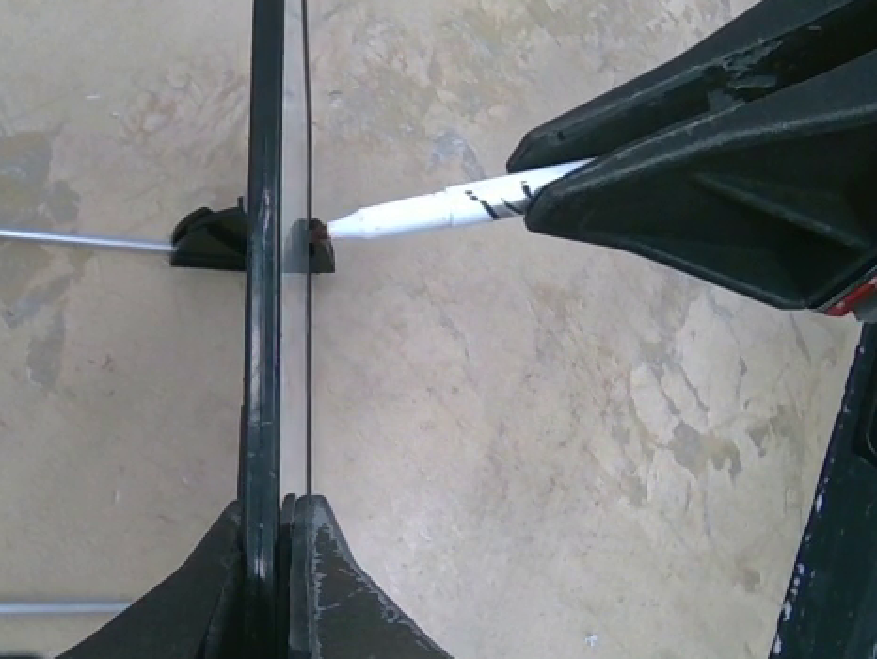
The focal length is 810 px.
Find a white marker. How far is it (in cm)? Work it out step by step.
Position in the image: (492, 200)
Edges: (328, 232), (540, 189)
Size in pixels = sqrt((540 - 328)^2 + (232 - 189)^2) = 216 px
True size: about 5.1 cm
Depth = focal length * true size / size in pixels = 810 * 5.1 / 216 = 19.1 cm
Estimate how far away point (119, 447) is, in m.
0.328
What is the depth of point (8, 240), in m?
0.337
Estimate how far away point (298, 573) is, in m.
0.105
